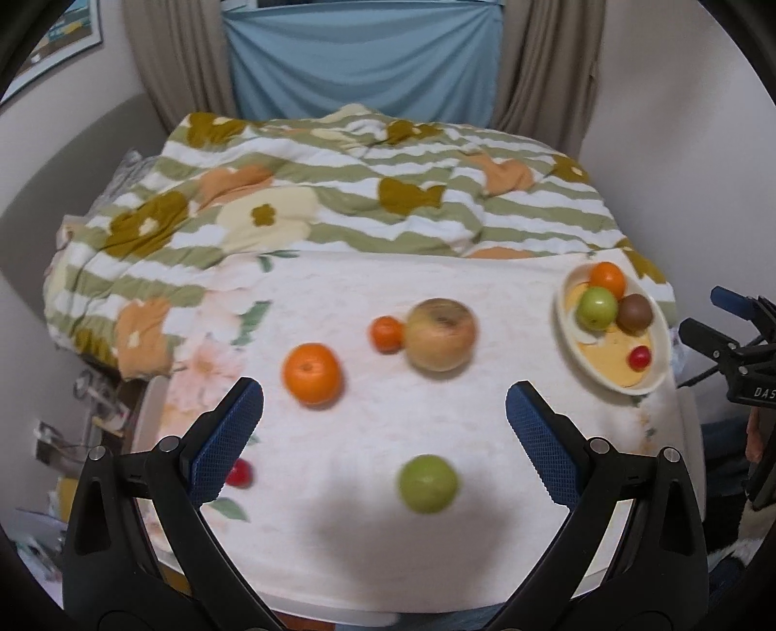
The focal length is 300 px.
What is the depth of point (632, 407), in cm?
25.5
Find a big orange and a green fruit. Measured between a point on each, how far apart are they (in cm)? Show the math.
Big orange: pixel (311, 369), depth: about 25.6 cm
Green fruit: pixel (427, 478), depth: about 19.8 cm
Gap in the image plane: about 12.4 cm
Depth gap = 25.6 - 19.8 = 5.8 cm
Straight-line distance = sqrt(gap in the image plane^2 + depth gap^2) = sqrt(12.4^2 + 5.8^2) = 13.7 cm
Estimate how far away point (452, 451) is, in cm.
24.8
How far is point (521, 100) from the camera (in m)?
1.03
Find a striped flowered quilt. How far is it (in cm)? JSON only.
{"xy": [230, 193], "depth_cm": 75.7}
